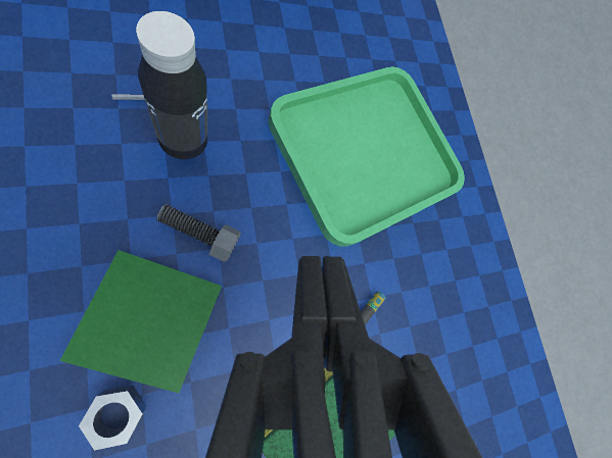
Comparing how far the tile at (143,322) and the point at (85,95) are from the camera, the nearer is the tile at (143,322).
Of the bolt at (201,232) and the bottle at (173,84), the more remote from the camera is the bolt.
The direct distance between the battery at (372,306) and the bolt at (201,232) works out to 0.163 m.
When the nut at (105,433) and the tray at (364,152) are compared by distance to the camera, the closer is the nut.
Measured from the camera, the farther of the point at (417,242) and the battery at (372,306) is the point at (417,242).
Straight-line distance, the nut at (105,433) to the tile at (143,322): 0.073 m.
